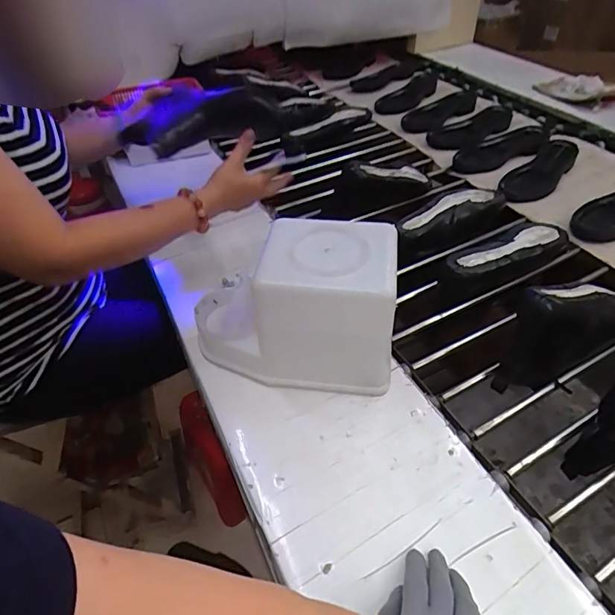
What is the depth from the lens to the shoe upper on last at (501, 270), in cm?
73.9
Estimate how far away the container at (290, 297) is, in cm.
54.8
